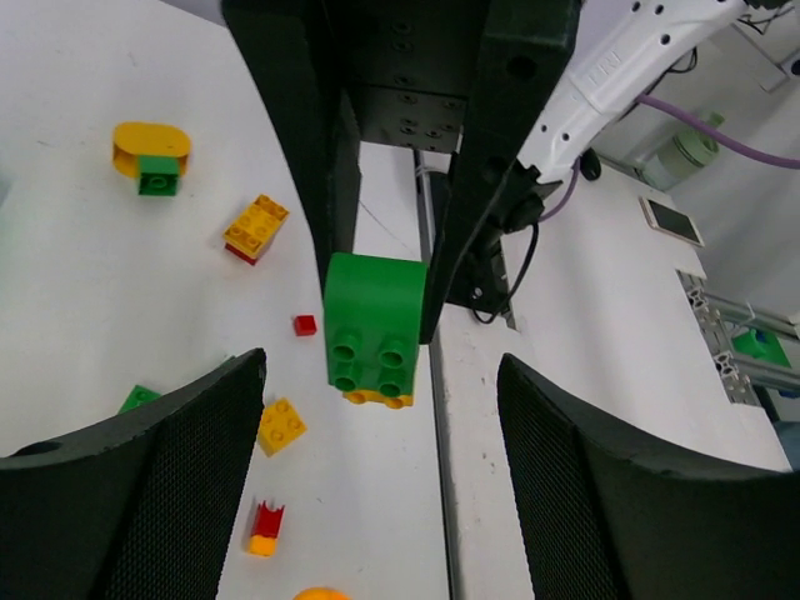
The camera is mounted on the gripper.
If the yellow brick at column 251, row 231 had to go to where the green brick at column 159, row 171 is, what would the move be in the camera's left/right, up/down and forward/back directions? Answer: 78 millimetres to the left, 51 millimetres up, 7 millimetres back
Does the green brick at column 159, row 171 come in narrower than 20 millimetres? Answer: nope
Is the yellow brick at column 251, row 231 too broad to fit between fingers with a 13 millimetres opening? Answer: yep
